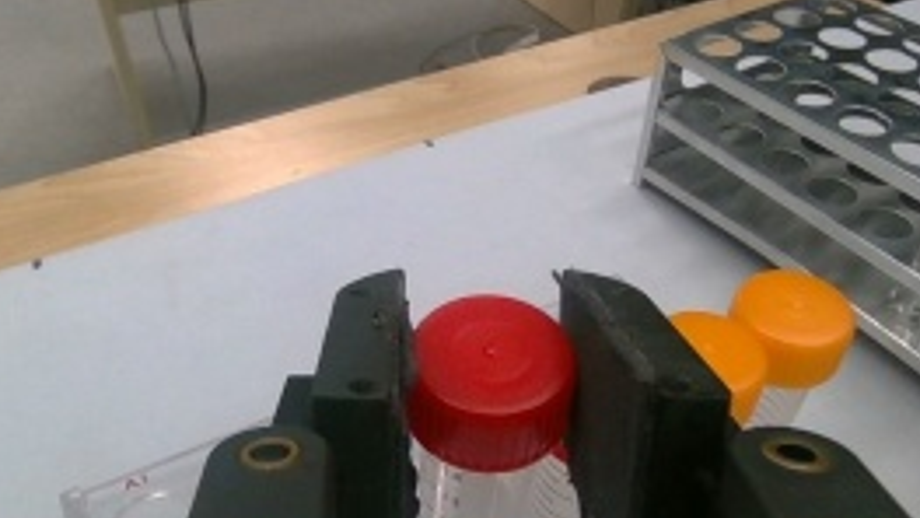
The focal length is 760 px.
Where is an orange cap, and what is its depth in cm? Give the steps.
Location: (788, 306)
Edge pixels: (768, 271), (829, 377)
Size in pixels = √((829 - 768)² + (377 - 271)²) = 122 px
True size ≈ 2.2 cm
Depth = focal length × true size / size in pixels = 760 × 2.2 / 122 = 13.7 cm
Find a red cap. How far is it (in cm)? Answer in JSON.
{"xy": [494, 358], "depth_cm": 10.2}
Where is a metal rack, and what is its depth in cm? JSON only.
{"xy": [823, 106], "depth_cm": 27.5}
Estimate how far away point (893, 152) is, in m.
0.254
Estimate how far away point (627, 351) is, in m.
0.086
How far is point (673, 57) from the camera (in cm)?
31.8
